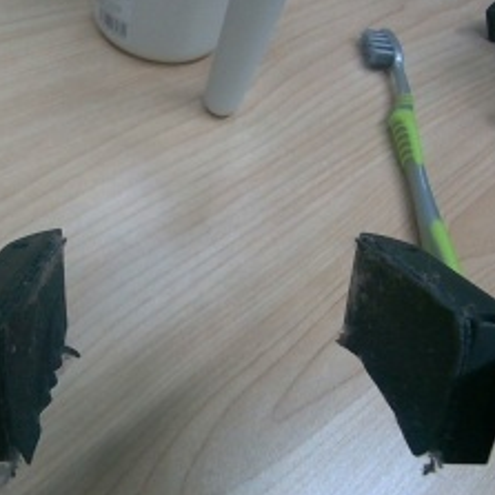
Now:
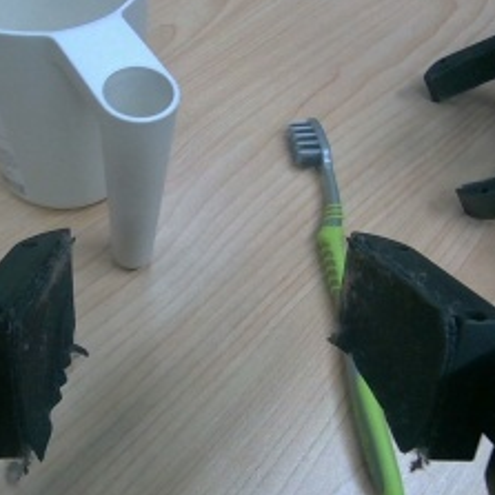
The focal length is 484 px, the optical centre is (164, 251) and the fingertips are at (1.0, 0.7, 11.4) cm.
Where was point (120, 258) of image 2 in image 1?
[212, 105]
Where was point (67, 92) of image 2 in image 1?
out of view
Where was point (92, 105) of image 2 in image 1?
out of view
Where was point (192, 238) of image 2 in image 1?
[273, 105]
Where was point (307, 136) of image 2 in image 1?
[381, 40]
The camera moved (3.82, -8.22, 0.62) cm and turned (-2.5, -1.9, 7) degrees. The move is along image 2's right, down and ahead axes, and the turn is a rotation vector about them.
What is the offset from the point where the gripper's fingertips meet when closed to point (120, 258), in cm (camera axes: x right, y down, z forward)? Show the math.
In image 1: (212, 105)
Lens distortion: small
Without the rotation = (212, 105) rotated by (2.5, 1.9, -7) degrees = (209, 75)
Parallax in y = 75 - 258 = -183 px
Pixels from centre = 75 - 251 = -176 px
Depth = (focal length × move down - pixels from centre × move ahead) / parallax = (484 × (-8.22) - (-176) × 0.62) / (-183) = (-3978.48 - (-109.12)) / (-183) = -3869.36 / (-183) = 21.1 cm
Right of the camera = (x - centre x) × depth / focal length = (120 - 164) × 21.1 / 484 = -1.9 cm
Down from the camera = (y - centre y) × depth / focal length = (258 - 251) × 21.1 / 484 = 0.3 cm
From the fingertips = (right, down, depth) - fingertips = (-1.9, 0.3, 21.1) - (1.0, 0.7, 11.4) = (-2.9, -0.4, 9.7) cm
If I closed now, would that point be between the fingertips? no
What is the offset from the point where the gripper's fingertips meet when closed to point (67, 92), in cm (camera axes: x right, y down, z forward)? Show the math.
In image 1: out of view, so can't triangulate
Depth by eye ≈ 15.8 cm
Right of the camera = (x - centre x) × depth / focal length = (67 - 164) × 15.8 / 484 = -3.2 cm
Down from the camera = (y - centre y) × depth / focal length = (92 - 251) × 15.8 / 484 = -5.2 cm
From the fingertips = (right, down, depth) - fingertips = (-3.2, -5.2, 15.8) - (1.0, 0.7, 11.4) = (-4.2, -5.9, 4.4) cm
If I closed now, would that point be between the fingertips? no
